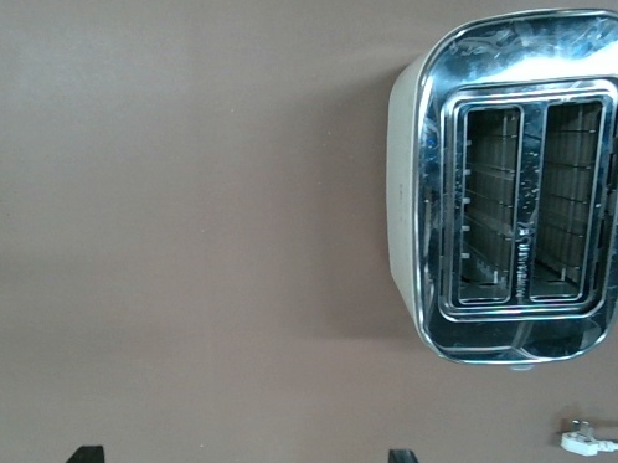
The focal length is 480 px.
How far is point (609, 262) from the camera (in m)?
0.34
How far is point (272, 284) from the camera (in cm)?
56.1
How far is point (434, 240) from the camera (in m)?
0.35
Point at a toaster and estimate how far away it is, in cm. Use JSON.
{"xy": [523, 190], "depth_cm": 33.5}
